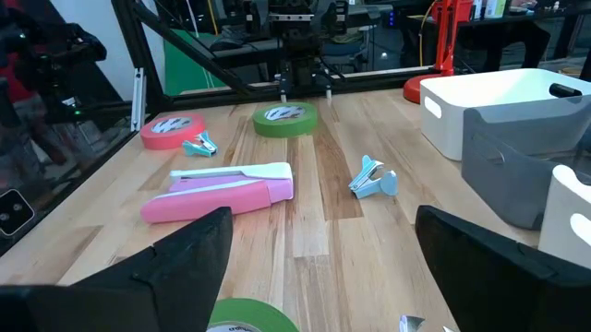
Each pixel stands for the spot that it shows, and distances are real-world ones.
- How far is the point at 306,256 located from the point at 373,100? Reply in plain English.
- approx 474 millimeters
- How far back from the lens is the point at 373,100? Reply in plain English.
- Roughly 670 millimeters from the viewpoint.
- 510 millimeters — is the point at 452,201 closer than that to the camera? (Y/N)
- Y
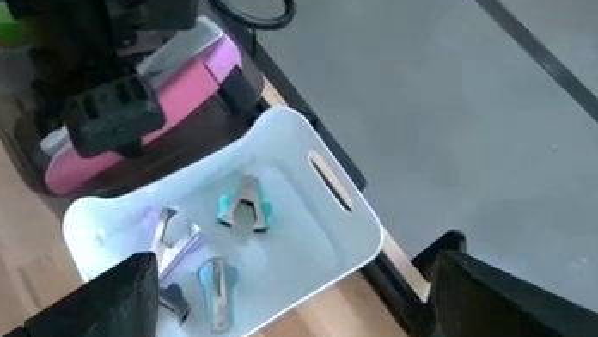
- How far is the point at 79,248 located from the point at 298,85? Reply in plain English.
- approx 1305 millimeters
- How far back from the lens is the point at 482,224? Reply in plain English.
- Roughly 1541 millimeters from the viewpoint.
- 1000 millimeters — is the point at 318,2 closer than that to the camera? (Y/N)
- N
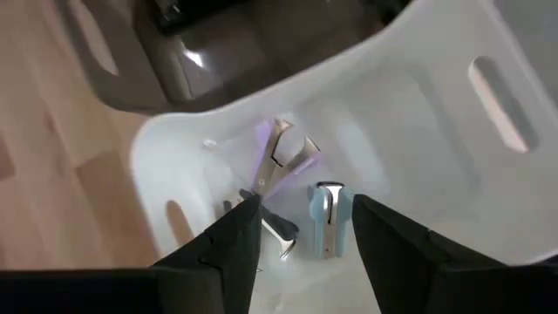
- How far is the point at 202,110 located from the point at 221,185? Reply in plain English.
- approx 63 millimeters
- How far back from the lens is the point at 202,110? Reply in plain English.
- Roughly 224 millimeters from the viewpoint.
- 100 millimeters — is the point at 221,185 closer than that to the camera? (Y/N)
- N
